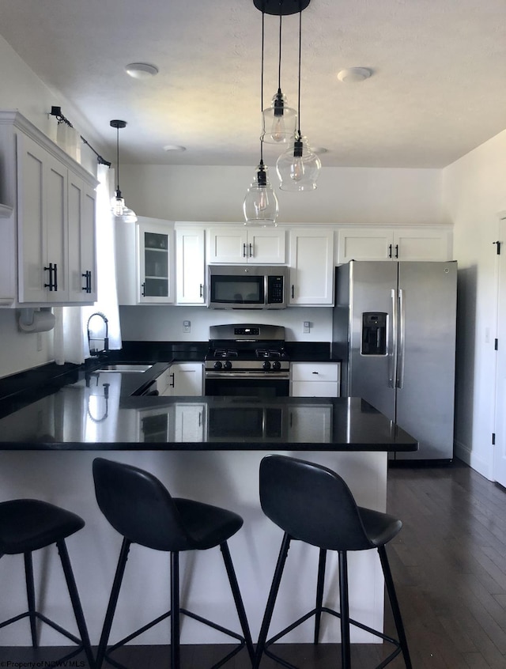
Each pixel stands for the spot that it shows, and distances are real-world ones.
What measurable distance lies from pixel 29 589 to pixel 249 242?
3453 mm

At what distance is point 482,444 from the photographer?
14.0ft

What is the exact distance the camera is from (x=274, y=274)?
15.6ft

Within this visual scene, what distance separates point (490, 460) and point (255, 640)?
2799 millimetres

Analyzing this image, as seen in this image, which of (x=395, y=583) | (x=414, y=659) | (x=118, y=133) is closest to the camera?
(x=414, y=659)

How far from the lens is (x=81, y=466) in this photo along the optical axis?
2.07m

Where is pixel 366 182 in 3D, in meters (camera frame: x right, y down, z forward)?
(1.16, -1.55, 5.16)

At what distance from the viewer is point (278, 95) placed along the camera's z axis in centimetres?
189

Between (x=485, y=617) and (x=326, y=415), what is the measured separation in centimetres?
120

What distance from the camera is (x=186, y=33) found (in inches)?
101

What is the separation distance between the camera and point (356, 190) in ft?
16.9

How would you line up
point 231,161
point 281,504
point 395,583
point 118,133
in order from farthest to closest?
point 231,161
point 118,133
point 395,583
point 281,504

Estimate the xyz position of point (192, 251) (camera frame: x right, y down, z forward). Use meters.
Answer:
(-0.57, -0.79, 4.78)

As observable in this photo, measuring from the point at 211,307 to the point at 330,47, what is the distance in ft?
8.51

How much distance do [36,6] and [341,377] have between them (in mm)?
3514

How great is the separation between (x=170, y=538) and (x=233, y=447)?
363 millimetres

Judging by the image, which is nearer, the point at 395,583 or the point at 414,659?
the point at 414,659

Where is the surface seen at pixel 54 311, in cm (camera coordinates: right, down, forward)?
(-130, -15, 332)

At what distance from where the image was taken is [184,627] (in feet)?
6.95

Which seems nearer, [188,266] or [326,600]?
[326,600]

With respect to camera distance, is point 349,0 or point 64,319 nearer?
point 349,0

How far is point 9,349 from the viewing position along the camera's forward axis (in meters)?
2.76

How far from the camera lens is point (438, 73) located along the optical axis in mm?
2975
